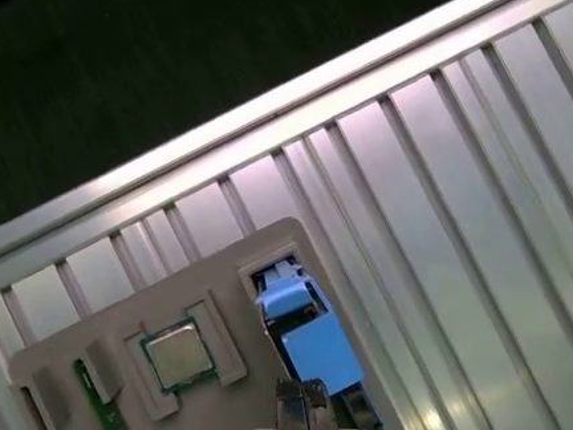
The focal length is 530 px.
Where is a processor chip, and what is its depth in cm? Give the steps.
Location: (181, 360)
Opposite edges: (167, 330), (191, 382)
Size in pixels = sqrt((191 - 167)^2 + (382 - 330)^2) = 57 px
Real size: about 3.5 cm
Depth = focal length * real size / size in pixels = 530 * 3.5 / 57 = 32.5 cm
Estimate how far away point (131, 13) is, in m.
1.171
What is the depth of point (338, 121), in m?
0.348
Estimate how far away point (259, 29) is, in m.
1.174
